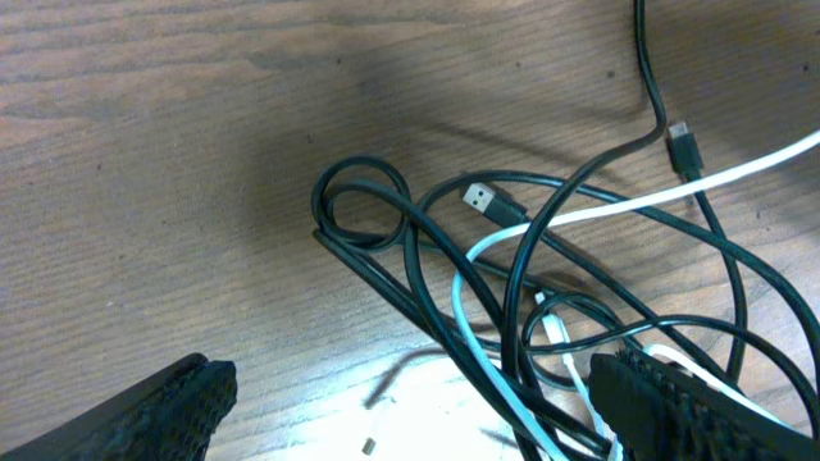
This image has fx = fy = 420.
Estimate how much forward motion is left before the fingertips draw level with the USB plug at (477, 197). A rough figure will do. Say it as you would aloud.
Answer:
Twelve centimetres.
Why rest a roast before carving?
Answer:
Resting lets the juices settle back into the meat, so fewer run out when it is cut.
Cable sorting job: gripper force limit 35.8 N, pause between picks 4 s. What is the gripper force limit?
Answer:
The gripper force limit is 35.8 N.
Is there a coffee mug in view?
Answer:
No, there is no coffee mug in view.
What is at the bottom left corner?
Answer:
It is a dark, ridged gripper finger.
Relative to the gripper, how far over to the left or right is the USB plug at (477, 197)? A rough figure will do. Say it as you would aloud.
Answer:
Right: three centimetres.
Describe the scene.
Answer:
A tangle of black and white cables lies on a brown wood-grain surface, with a few connector ends showing. Dark gripper fingers reach in at the bottom left and bottom right. A bright patch of light falls on the surface near the bottom.
